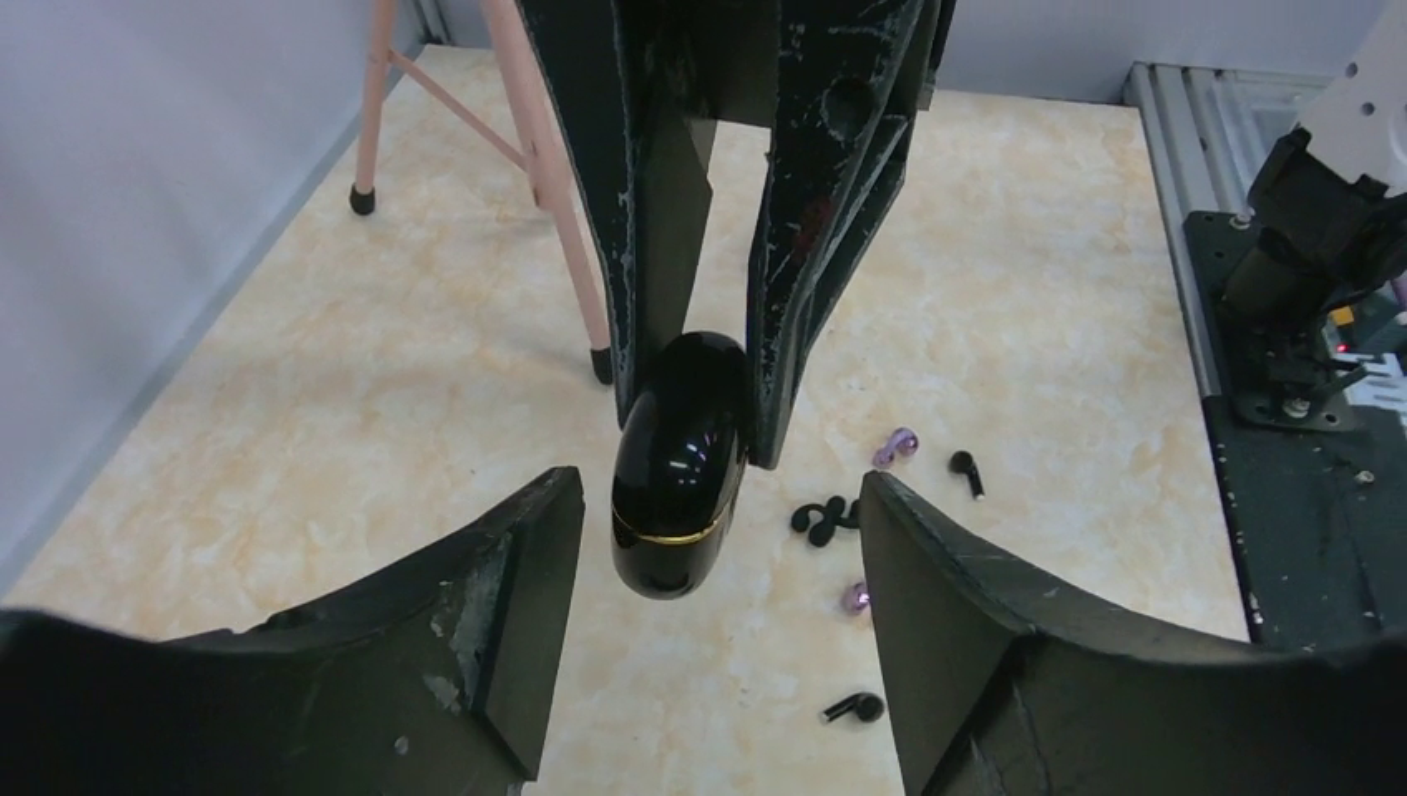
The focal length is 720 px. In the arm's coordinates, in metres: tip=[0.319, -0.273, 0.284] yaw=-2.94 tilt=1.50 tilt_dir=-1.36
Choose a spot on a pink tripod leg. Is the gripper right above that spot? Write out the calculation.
Pink tripod leg: at (555, 199)
Where the gripper would land: (749, 742)
Error right in the picture: about -0.106 m
Error up in the picture: about 0.277 m
Picture right, in the arm's axes = (cos(yaw), sin(yaw)) = (cos(-2.94), sin(-2.94)) = (-0.980, -0.200)
Picture up, in the arm's axes = (-sin(yaw), cos(yaw)) = (0.200, -0.980)
Move = error right * picture right + error up * picture up = -0.106 * (-0.980, -0.200) + 0.277 * (0.200, -0.980) = (0.159, -0.250) m
New position = tip + move = (0.319, -0.273) + (0.159, -0.250) = (0.478, -0.523) m
Length of the move = sqrt(0.159^2 + (-0.250)^2) = 0.296 m
Lined up (within 0.02 m)? 0.296 >= 0.02, so no
